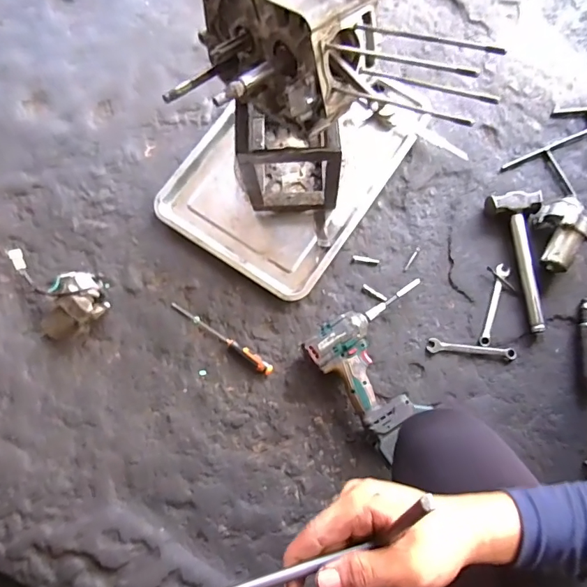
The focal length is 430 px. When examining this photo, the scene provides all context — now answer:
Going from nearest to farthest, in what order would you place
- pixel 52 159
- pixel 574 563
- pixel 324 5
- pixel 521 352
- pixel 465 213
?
pixel 574 563, pixel 324 5, pixel 521 352, pixel 465 213, pixel 52 159

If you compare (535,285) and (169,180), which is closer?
(535,285)

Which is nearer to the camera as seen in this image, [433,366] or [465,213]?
[433,366]

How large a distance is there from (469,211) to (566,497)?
2.028ft

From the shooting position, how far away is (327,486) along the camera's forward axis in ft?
2.329

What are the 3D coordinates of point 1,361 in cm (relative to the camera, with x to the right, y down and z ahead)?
(-51.0, 12.4, 79.9)

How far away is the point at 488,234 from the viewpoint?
2.627ft

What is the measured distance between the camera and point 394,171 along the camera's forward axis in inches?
33.45

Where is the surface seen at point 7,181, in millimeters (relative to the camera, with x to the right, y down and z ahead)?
(-553, -214, 911)

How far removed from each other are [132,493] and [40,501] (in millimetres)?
146

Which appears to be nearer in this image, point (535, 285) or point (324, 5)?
point (324, 5)

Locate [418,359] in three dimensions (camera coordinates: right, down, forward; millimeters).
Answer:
(227, 120, 748)

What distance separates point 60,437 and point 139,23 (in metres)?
0.846

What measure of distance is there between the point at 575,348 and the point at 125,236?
0.856m

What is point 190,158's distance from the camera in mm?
883

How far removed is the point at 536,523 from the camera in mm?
287

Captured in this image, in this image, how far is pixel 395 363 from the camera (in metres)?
0.751

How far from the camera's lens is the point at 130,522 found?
0.697 m

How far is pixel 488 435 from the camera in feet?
1.554

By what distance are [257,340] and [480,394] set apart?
41.2 cm

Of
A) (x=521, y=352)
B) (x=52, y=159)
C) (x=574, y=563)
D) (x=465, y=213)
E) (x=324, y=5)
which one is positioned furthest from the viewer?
(x=52, y=159)

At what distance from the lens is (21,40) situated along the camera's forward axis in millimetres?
1000

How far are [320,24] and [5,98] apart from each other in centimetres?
76.5
